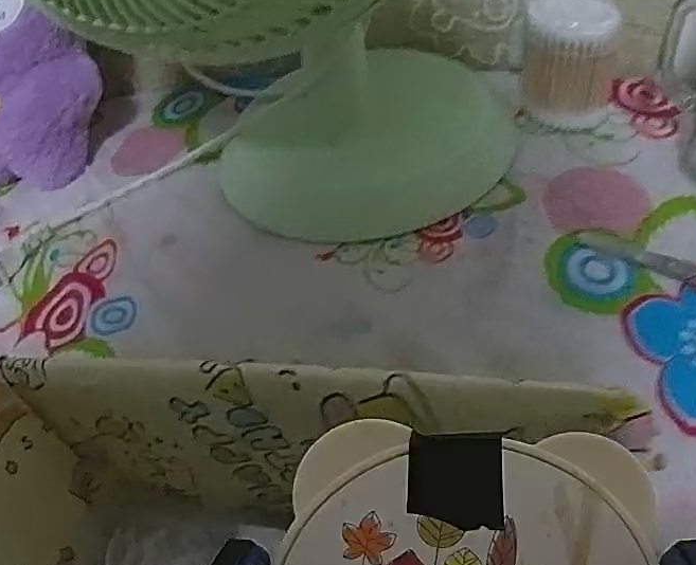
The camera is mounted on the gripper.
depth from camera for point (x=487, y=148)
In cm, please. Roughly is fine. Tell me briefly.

Along the camera's viewing axis, point (x=487, y=148) is 35 cm out.

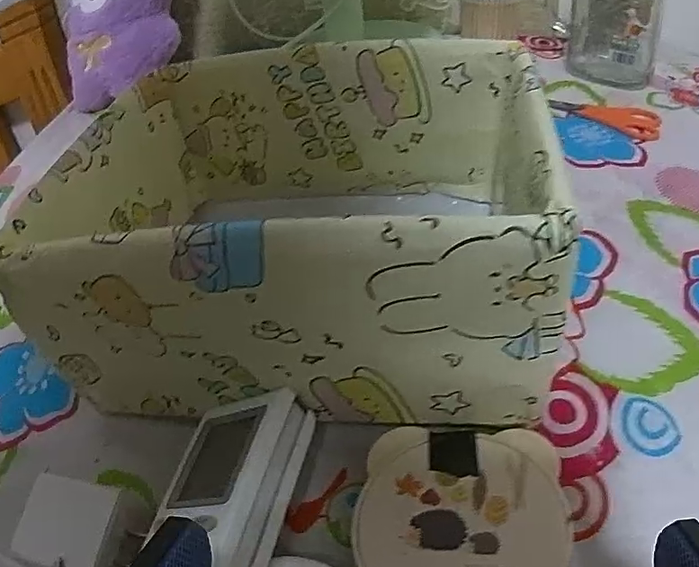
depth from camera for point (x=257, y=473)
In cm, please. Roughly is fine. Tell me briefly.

Along the camera's viewing axis, point (x=257, y=473) is 16 cm out.

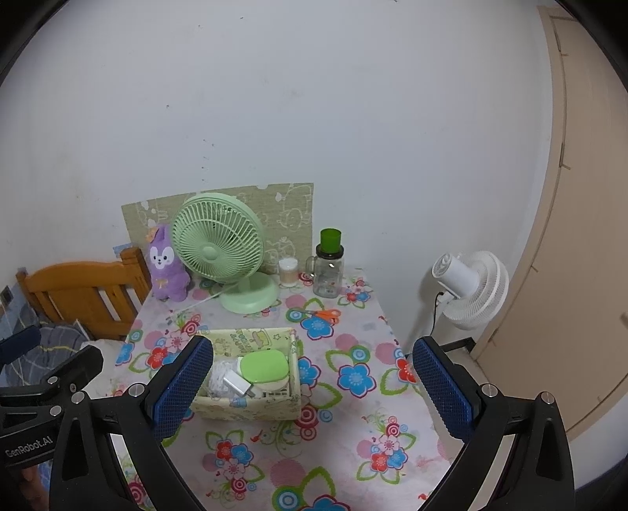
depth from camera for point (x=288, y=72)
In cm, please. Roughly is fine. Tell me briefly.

Along the camera's viewing axis, point (x=288, y=72) is 45 cm out.

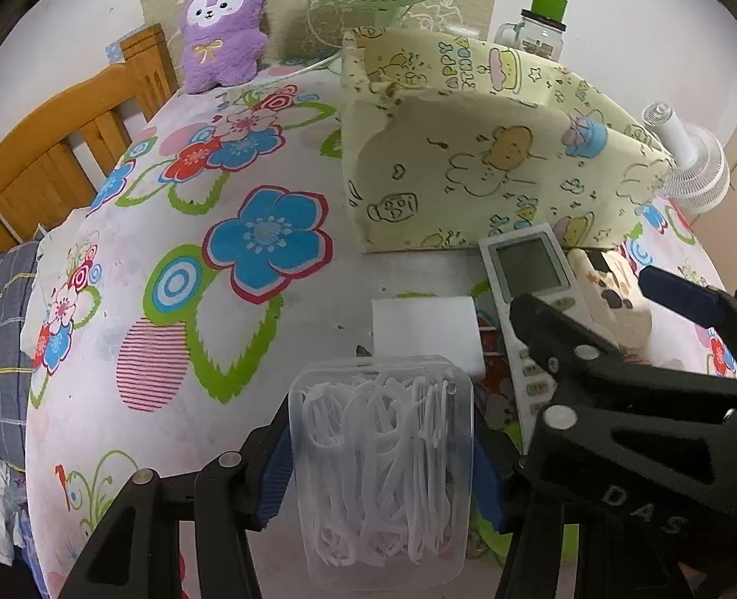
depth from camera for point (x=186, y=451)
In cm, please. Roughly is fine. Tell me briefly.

Along the camera's viewing axis, point (x=186, y=451) is 12 cm out.

